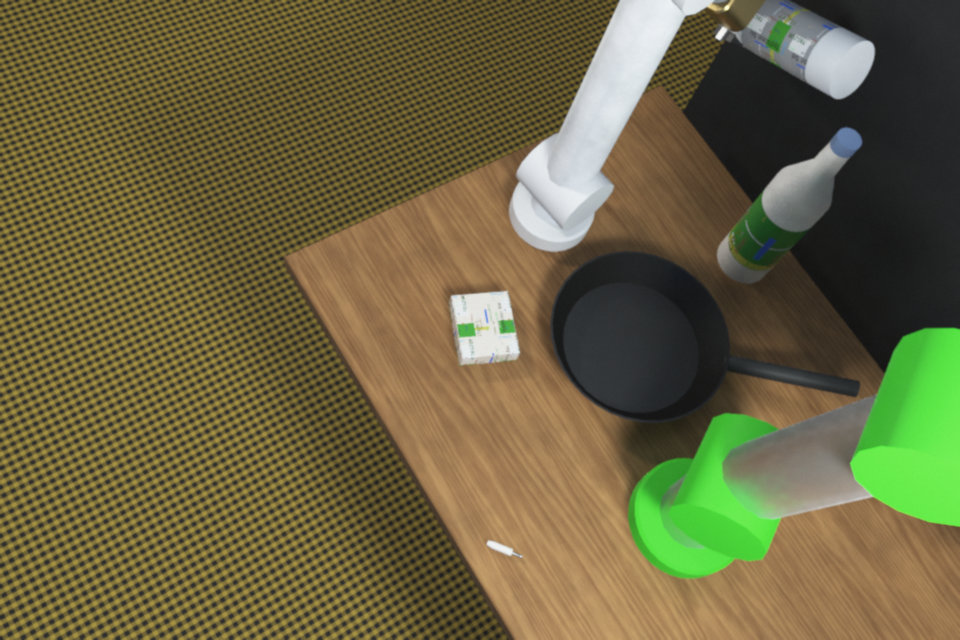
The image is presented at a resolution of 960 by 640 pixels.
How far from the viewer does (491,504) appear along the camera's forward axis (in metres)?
1.196

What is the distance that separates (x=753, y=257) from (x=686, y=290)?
0.323ft

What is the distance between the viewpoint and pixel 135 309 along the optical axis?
2106 mm

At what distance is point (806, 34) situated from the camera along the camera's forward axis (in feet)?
3.994

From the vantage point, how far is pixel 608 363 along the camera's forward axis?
1.294 m

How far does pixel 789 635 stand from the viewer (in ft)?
3.910

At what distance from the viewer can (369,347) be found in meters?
1.252

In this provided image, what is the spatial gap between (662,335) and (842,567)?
36.7 cm

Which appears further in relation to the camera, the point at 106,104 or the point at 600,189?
the point at 106,104

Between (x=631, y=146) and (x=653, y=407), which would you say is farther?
(x=631, y=146)

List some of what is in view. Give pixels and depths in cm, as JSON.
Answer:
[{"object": "pan", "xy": [653, 340], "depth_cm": 131.9}]

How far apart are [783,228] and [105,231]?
1517mm

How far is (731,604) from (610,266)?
1.490 ft

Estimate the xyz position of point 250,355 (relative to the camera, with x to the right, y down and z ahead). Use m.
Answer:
(-0.489, 0.076, 2.108)

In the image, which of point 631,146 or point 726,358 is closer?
point 726,358

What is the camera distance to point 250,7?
8.119 feet

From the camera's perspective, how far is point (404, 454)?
47.40 inches

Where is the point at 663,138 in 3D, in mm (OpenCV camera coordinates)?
(271, -268, 1462)
